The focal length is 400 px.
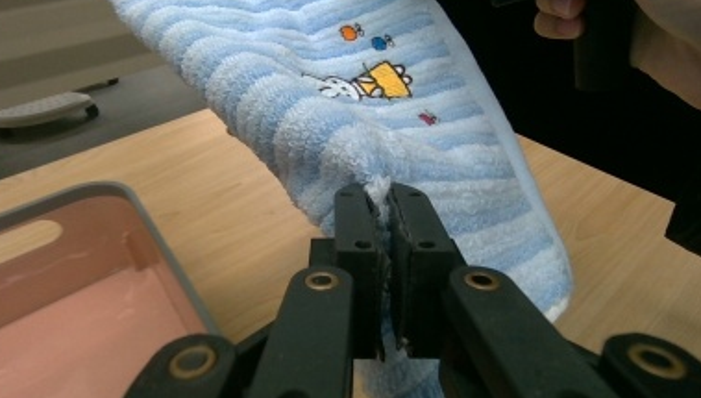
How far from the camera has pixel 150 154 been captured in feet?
1.569

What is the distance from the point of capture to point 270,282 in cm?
33.4

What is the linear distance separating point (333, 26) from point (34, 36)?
53.43 inches

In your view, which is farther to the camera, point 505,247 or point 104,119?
point 104,119

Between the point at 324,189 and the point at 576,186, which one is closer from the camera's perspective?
the point at 324,189

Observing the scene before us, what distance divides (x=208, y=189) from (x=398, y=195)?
1.200ft

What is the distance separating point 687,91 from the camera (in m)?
0.178

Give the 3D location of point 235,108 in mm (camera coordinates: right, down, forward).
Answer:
(-39, -31, 135)

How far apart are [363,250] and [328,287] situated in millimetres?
13

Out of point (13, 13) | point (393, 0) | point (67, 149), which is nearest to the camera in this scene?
point (393, 0)

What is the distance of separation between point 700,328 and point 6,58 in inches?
61.35

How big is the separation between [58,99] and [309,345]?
2.029 meters

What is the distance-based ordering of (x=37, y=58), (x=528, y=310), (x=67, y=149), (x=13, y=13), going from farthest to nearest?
(x=67, y=149) > (x=37, y=58) > (x=13, y=13) > (x=528, y=310)

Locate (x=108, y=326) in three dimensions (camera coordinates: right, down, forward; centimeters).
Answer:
(-18.4, 9.7, 29.8)

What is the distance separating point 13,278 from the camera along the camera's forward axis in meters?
0.286

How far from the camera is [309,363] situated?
5.2cm

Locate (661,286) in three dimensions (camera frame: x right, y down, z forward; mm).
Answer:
(250, 70, 332)

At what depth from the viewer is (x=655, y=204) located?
0.407 metres

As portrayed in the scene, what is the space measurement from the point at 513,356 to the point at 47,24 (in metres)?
1.502

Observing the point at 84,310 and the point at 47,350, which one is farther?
the point at 84,310

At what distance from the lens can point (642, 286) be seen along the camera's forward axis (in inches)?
13.08

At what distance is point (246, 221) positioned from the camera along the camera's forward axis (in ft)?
1.280

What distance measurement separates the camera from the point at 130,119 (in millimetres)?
1679
